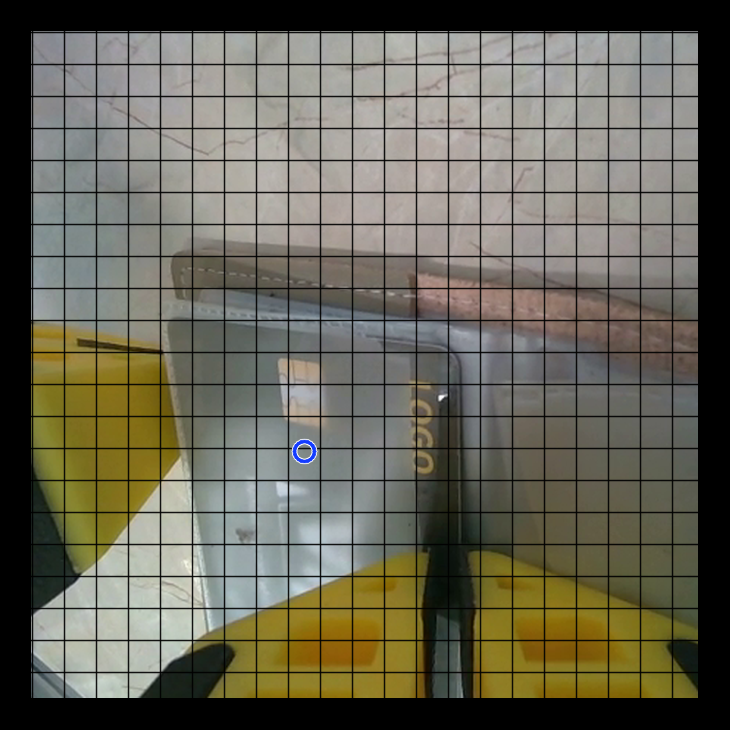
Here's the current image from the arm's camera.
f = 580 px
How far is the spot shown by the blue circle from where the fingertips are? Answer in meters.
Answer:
0.031
